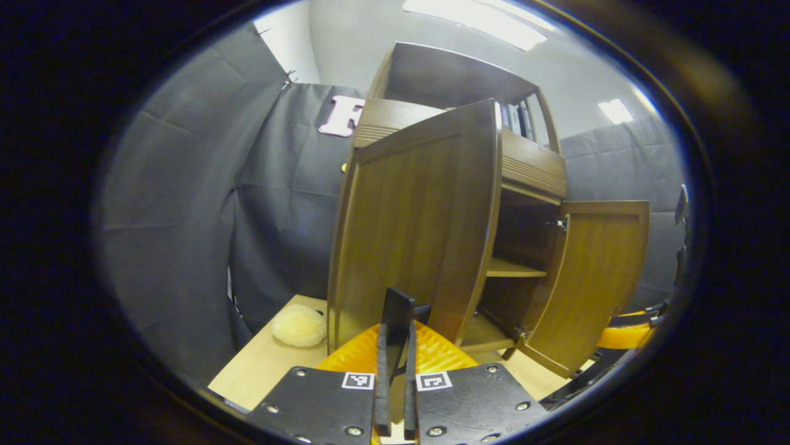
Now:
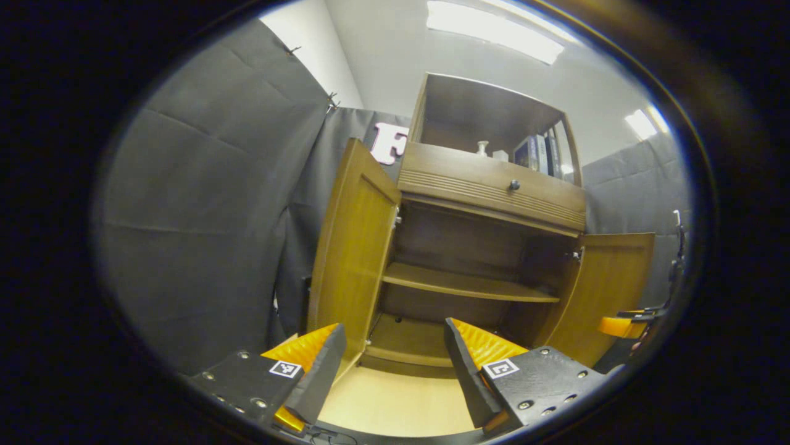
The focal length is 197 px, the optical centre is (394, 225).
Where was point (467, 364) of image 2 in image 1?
on the gripper
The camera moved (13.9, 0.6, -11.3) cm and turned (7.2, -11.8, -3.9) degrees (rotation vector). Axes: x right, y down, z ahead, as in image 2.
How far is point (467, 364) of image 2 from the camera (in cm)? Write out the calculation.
Same point in image 1: it moves with the camera, so can't triangulate
Depth by eye ≈ 8.0 cm
